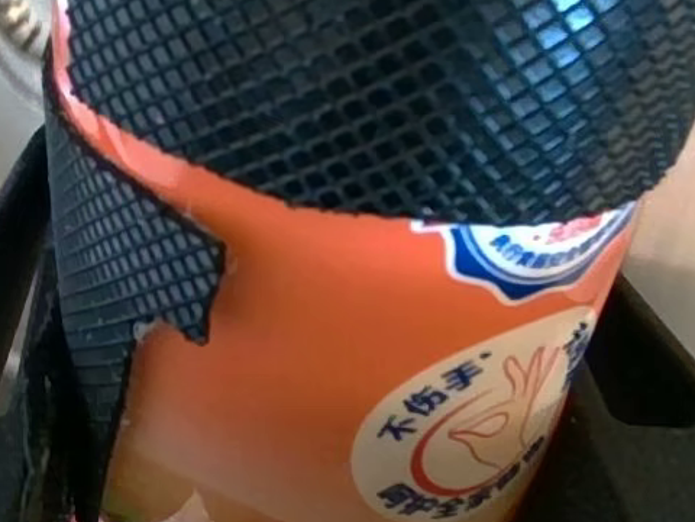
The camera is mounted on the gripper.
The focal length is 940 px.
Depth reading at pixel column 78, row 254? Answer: 8.1cm.
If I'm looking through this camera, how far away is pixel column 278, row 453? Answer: 8.3cm.
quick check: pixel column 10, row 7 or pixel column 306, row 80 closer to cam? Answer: Pixel column 306, row 80.
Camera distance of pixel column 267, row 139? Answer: 6.6cm.
